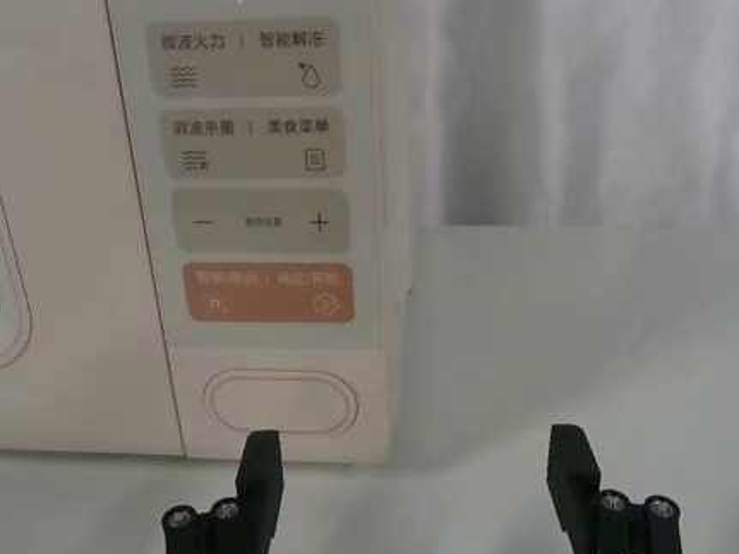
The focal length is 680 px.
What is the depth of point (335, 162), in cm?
21.2
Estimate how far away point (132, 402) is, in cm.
25.6
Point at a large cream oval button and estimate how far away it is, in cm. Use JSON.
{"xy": [249, 400], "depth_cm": 25.0}
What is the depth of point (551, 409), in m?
0.309
